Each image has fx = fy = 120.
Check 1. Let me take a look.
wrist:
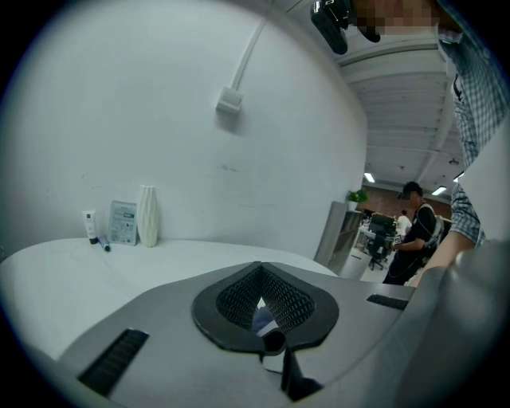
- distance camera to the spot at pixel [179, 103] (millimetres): 317
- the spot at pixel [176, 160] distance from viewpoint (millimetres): 373
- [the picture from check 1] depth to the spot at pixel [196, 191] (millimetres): 434
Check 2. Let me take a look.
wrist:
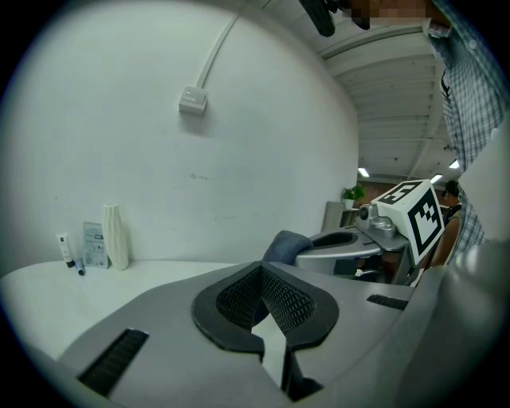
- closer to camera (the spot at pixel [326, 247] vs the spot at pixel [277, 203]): spot at pixel [326, 247]
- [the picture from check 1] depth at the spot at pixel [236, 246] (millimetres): 503
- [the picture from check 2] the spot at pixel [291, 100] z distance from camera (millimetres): 570
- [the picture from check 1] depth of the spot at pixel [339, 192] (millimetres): 1052
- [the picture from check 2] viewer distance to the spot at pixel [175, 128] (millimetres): 323
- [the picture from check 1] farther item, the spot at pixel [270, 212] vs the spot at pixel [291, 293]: spot at pixel [270, 212]
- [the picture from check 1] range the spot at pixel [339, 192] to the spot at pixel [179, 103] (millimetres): 1334
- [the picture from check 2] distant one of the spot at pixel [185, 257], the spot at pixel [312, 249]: spot at pixel [185, 257]
